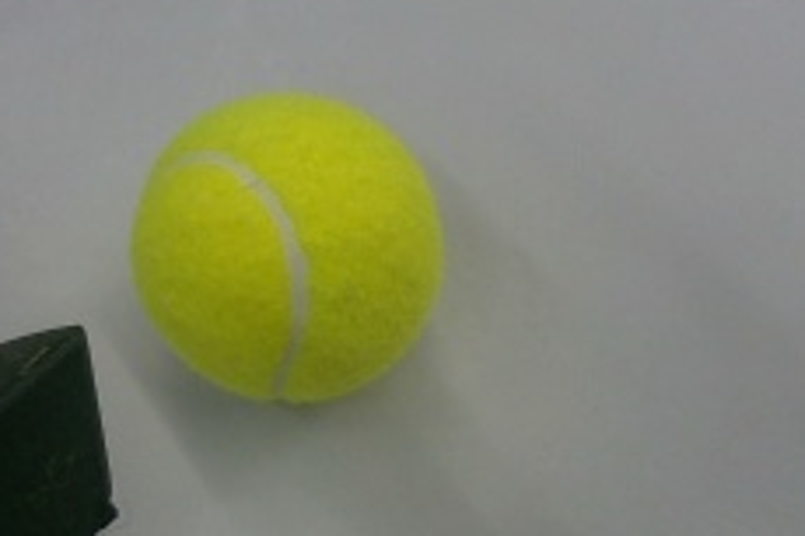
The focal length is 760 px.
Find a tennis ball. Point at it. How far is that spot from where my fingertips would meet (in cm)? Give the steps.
Where the fingertips would meet: at (475, 411), depth ≈ 11.2 cm
Tennis ball: at (288, 225), depth ≈ 13.8 cm
Forward = object depth - fingertip depth = 13.8 - 11.2 = 2.6 cm
Right of the fingertips ≈ -3.2 cm
Down from the fingertips ≈ -3.2 cm
Straight-line distance = √(forward² + right² + down²) = √(2.6² + (-3.2)² + (-3.2)²) = 5.2 cm
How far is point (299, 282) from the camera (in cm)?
14.0
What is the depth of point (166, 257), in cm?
14.4
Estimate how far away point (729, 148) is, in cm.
22.9
